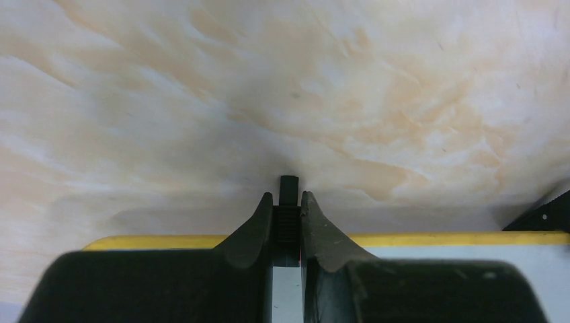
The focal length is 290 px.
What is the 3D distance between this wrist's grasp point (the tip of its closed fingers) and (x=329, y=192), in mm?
23

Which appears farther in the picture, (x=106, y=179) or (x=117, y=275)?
(x=106, y=179)

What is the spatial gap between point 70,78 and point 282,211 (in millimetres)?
95

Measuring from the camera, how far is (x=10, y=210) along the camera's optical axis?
6.88 inches

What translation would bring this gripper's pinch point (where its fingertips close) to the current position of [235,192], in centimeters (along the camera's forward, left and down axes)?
(0.9, 2.9, -0.2)

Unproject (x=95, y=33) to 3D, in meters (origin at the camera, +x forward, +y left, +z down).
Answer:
(0.089, 0.060, -0.039)

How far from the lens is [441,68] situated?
0.322ft

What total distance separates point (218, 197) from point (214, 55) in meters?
0.09

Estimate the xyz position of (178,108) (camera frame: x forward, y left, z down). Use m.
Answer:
(0.112, 0.043, -0.021)

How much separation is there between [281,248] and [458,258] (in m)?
0.09

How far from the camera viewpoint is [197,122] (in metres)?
0.12

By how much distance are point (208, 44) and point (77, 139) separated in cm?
8.0

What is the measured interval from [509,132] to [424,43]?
65 mm

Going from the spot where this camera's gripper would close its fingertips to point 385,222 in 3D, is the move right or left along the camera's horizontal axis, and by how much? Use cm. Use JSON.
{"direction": "right", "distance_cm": 6.1}

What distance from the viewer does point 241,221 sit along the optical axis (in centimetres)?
18.5

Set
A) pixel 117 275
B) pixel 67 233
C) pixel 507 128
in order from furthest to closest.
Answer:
pixel 67 233
pixel 507 128
pixel 117 275

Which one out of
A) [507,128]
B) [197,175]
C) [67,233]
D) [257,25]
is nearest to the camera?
[257,25]

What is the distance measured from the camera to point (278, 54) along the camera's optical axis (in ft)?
0.31

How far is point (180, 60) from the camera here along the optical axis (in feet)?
0.32

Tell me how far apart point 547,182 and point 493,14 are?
4.47 inches

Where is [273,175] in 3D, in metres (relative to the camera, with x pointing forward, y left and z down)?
(0.146, 0.008, 0.007)

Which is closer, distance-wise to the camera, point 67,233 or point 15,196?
point 15,196

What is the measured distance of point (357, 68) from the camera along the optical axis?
98 mm

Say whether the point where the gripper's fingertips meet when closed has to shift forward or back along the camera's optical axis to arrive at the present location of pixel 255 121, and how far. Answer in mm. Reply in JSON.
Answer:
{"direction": "back", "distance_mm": 32}

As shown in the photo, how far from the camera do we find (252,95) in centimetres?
10.7

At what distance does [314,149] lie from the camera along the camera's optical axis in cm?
13.1

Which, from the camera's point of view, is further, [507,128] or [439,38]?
[507,128]
